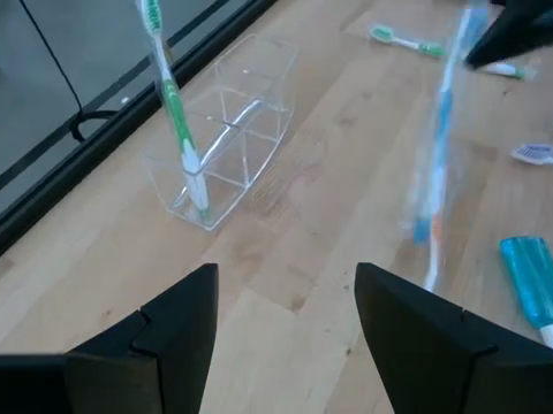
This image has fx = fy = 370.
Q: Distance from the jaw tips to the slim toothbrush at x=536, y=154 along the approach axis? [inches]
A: Approximately 10.2 inches.
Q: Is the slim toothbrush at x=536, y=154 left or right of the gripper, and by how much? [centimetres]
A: Something like 26.5 centimetres right.
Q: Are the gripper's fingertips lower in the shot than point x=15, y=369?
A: No.
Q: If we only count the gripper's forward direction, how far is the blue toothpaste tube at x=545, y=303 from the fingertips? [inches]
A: Close to 5.0 inches.
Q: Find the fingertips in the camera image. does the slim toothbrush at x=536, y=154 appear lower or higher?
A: In the camera image, the slim toothbrush at x=536, y=154 appears higher than the fingertips.
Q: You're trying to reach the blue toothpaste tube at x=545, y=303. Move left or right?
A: Pretty sure it's right.
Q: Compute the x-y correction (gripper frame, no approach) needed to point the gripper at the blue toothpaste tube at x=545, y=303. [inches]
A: Shift 7.7 inches right and 3.7 inches down.
